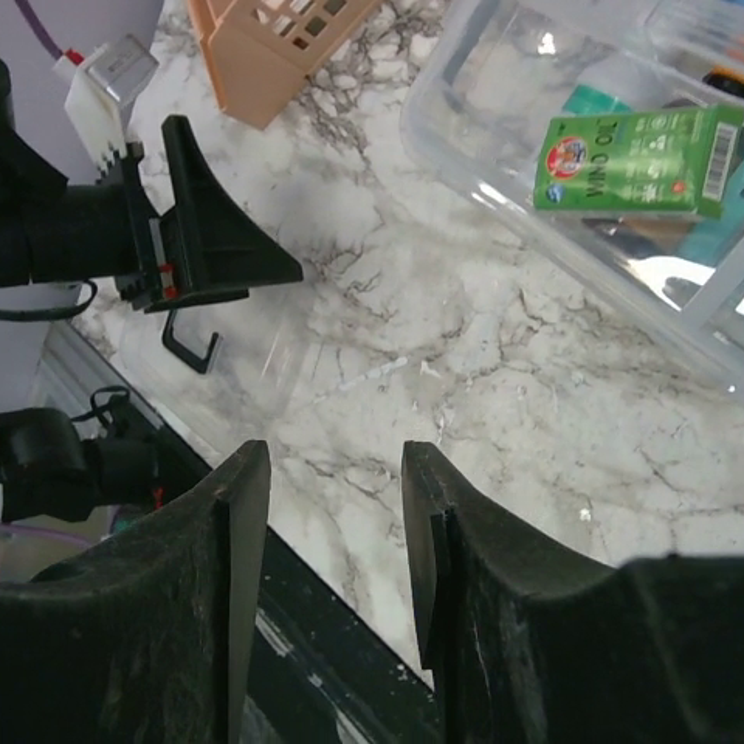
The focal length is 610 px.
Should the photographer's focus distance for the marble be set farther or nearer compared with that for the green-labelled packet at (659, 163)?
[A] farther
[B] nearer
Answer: [A]
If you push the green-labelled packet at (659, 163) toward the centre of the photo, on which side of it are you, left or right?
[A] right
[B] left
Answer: [A]
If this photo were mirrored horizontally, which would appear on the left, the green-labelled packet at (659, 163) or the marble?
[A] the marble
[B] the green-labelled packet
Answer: [B]
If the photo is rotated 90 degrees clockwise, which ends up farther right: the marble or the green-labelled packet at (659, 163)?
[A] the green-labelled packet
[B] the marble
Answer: [A]
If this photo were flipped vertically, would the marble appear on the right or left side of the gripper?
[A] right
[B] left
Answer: [A]
